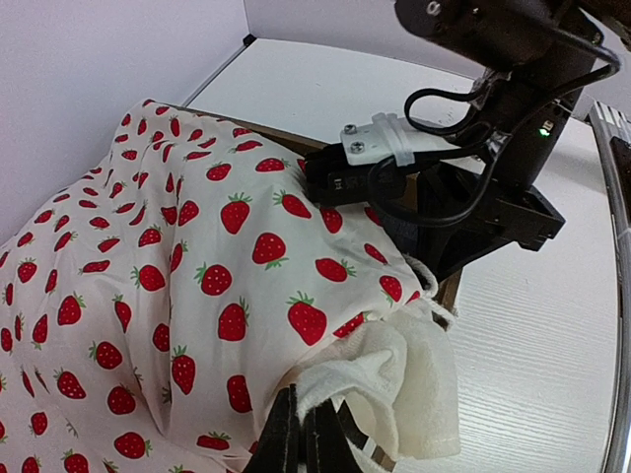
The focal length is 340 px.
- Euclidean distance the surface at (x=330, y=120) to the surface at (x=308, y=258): 36.6 cm
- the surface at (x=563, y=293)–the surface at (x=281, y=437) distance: 39.3 cm
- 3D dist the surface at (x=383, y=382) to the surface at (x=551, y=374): 28.8 cm
